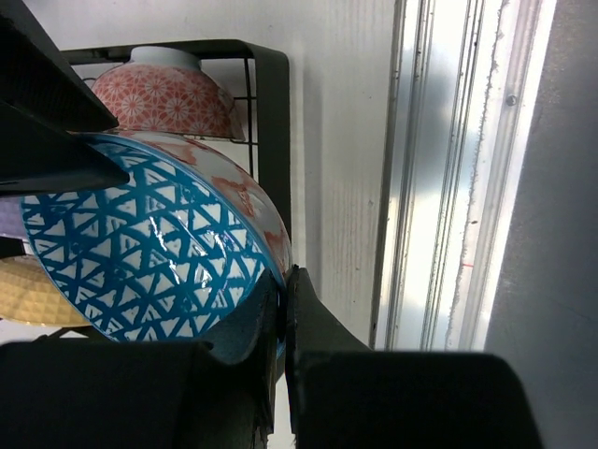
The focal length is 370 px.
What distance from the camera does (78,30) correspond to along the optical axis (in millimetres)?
356

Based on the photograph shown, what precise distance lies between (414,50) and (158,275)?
0.718 feet

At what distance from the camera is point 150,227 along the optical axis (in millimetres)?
174

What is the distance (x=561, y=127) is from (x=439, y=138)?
74mm

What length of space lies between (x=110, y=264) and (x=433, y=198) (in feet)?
0.719

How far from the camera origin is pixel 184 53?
246 mm

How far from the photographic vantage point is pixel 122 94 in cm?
21.8

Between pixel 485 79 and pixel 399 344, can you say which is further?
pixel 399 344

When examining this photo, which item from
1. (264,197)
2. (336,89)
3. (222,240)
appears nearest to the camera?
(264,197)

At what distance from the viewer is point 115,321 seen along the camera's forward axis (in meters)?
0.177

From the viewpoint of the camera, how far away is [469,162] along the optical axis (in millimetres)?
257

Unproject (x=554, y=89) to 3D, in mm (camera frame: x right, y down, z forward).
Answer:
(156, -87, 226)

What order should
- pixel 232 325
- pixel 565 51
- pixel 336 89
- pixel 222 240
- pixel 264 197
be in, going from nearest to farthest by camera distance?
pixel 232 325
pixel 264 197
pixel 222 240
pixel 565 51
pixel 336 89

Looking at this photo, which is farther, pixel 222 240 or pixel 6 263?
pixel 6 263

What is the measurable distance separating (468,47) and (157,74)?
20.0cm

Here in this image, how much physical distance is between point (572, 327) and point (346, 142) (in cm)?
21.9

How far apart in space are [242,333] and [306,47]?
0.835ft

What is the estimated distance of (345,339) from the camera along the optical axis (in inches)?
3.04

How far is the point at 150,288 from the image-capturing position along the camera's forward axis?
18.0 centimetres

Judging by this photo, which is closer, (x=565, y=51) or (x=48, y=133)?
(x=48, y=133)

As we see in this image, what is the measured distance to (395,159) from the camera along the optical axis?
0.277m

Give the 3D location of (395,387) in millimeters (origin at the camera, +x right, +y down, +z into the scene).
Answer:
(9, 15, 34)

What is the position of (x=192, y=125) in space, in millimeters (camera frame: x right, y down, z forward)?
(-70, -64, 227)
